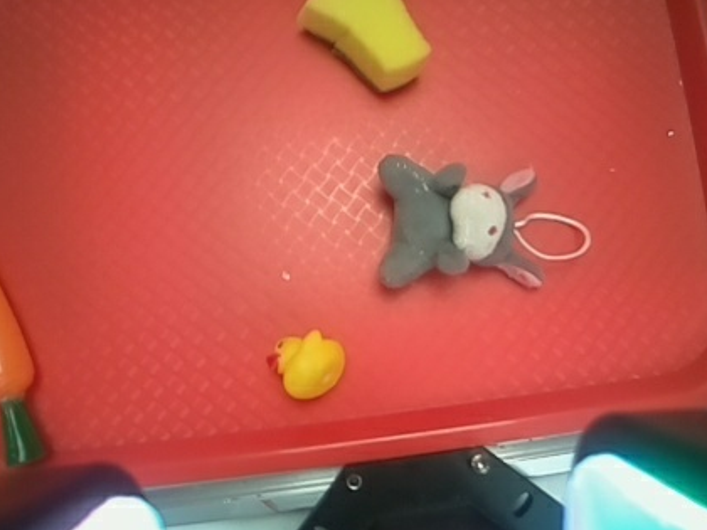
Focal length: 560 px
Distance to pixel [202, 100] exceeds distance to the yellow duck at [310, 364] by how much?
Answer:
3.8 centimeters.
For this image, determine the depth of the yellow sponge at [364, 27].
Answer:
26.2 centimeters.
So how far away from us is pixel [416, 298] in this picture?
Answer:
27.5 centimeters.
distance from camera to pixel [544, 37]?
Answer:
29.1 centimeters.
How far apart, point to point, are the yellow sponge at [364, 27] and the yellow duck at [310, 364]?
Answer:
15.7 centimeters.
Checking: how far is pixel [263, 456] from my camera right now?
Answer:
25.4 centimeters.
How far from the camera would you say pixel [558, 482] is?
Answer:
26.3 centimeters.
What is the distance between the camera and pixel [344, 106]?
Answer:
28.6 centimeters.
